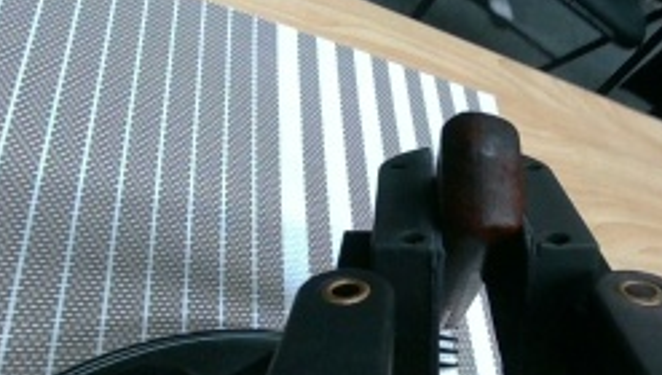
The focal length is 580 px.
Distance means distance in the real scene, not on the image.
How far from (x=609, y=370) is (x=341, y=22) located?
30.0 cm

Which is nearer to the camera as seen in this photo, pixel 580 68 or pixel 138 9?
pixel 138 9

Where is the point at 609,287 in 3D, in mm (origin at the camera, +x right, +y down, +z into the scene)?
(35, 13, 70)

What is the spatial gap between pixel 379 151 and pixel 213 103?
8.5 centimetres

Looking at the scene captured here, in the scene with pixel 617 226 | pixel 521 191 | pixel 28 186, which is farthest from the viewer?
pixel 617 226

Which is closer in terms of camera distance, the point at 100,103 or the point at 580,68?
the point at 100,103

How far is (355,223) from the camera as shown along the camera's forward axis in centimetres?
26.7

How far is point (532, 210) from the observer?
86 millimetres

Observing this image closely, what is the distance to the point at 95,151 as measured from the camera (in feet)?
0.751

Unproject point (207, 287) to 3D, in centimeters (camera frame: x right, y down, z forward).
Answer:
(-4.4, 3.7, 22.1)

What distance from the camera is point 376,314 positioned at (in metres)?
0.069

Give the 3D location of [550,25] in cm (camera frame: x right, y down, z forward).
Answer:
(69.5, -51.3, 176.0)

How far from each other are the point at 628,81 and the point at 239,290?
1613 mm

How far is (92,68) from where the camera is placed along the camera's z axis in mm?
247

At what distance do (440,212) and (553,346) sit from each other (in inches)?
1.00

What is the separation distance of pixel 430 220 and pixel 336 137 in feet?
0.668

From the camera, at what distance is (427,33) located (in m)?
0.376

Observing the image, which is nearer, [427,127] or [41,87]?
[41,87]

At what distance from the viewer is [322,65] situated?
1.017 ft

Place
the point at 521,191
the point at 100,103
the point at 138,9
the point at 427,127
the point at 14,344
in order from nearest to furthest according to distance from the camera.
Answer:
the point at 521,191 < the point at 14,344 < the point at 100,103 < the point at 138,9 < the point at 427,127

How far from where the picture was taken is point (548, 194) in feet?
0.299

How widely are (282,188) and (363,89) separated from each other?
3.42 inches

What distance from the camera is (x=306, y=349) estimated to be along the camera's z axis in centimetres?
6.4
